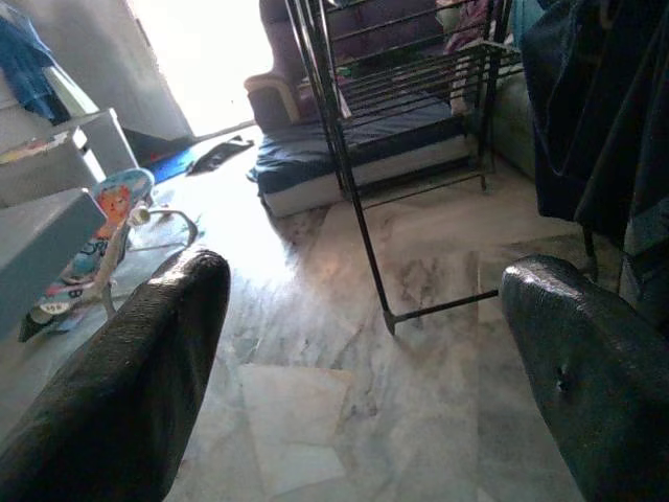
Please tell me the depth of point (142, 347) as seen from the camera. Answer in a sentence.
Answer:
In this image, the depth of point (142, 347) is roughly 61 millimetres.
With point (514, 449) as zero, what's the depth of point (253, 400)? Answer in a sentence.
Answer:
Point (253, 400) is more remote from the camera than point (514, 449) by 249 millimetres.
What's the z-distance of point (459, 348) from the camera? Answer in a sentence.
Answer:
Along the camera's viewing axis, point (459, 348) is 1050 millimetres out.
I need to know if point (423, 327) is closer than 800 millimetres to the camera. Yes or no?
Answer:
no
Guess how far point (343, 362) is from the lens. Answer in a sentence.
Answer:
The camera is separated from point (343, 362) by 1106 millimetres.
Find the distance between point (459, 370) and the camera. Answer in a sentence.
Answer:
From the lens, point (459, 370) is about 1001 millimetres away.
